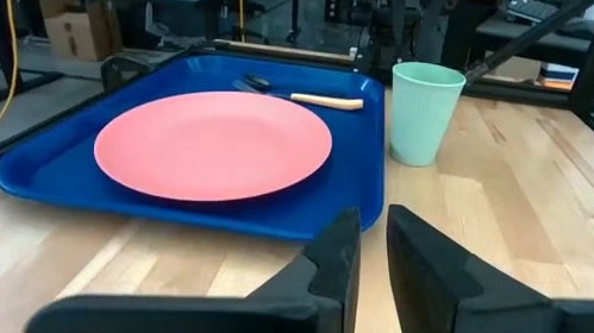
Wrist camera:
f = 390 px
Can you confirm the plate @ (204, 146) lies to the right of the end effector?
nope
Can you confirm the pale green cup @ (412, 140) lies to the right of the end effector?
yep
Can you confirm the tray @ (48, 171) lies to the right of the end effector?
nope
